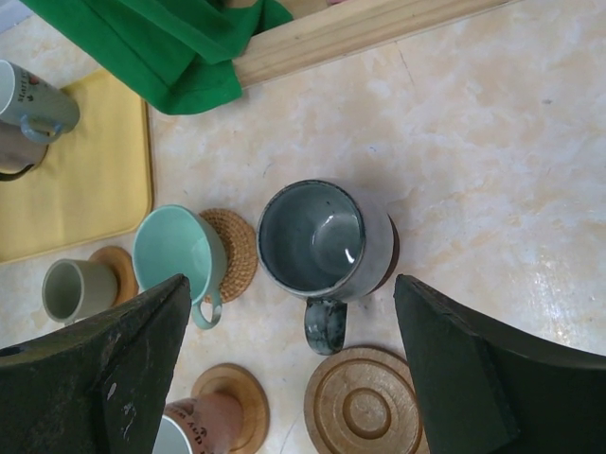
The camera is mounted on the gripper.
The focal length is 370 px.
Tell me how far into the scene the spot at pixel <563, 176> sits, measured from the camera.
Answer:
roughly 0.277 metres
How far back from the lens is the spot at pixel <401, 299>?
Answer:
roughly 0.141 metres
how far is the spot at pixel <197, 401> from the spot at pixel <261, 323> in real life
Answer:
roughly 0.088 metres
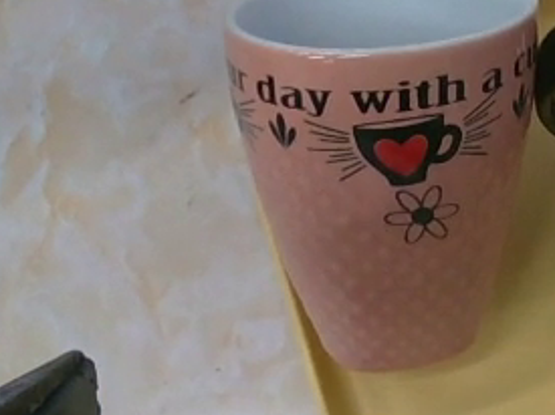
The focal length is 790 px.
Tell me how far into the scene the spot at pixel <499, 250> sits, measured from the camera.
Answer:
roughly 0.184 metres
How far back from the lens is the spot at pixel <93, 19>?
Answer:
roughly 0.301 metres
how far is the spot at pixel <329, 109> from the spot at pixel <394, 234> in real life
Answer:
roughly 0.032 metres
